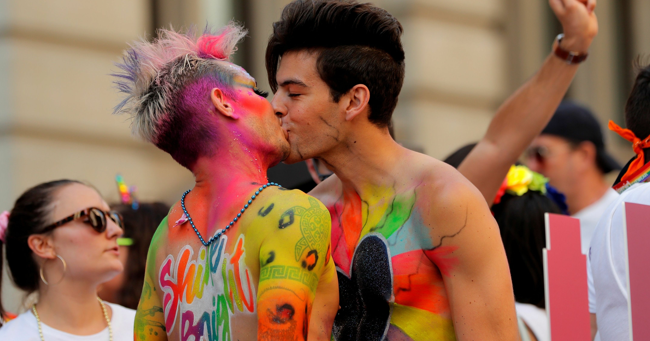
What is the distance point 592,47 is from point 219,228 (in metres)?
16.9

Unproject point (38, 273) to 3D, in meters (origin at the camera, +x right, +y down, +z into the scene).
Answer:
(-1.62, 0.58, 8.73)

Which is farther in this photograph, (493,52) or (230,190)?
(493,52)

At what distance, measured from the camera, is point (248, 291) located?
4566mm

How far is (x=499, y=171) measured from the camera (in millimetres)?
7832

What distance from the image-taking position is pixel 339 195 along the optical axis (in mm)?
6059

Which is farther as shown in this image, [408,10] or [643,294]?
[408,10]

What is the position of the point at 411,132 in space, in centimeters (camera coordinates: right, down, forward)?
(89, -39, 1596)

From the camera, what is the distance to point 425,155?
5.67 m

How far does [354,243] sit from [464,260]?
62cm

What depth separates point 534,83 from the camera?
303 inches

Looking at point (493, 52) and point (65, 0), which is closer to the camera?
point (65, 0)

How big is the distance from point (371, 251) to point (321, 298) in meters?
0.26

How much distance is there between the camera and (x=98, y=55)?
14186 millimetres

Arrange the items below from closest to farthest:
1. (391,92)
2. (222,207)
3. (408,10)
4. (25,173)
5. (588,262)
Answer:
(222,207) < (391,92) < (588,262) < (25,173) < (408,10)

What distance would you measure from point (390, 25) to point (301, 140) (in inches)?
20.7

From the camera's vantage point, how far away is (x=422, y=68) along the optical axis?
16066mm

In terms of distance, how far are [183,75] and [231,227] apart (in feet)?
2.14

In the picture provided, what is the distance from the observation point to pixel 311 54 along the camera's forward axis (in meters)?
5.59

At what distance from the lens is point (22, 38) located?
43.5 ft

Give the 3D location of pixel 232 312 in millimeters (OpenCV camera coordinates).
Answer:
(-278, 426, 4624)

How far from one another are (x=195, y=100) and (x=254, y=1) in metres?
13.1

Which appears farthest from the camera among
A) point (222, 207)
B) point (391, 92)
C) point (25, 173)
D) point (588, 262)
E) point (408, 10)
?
point (408, 10)
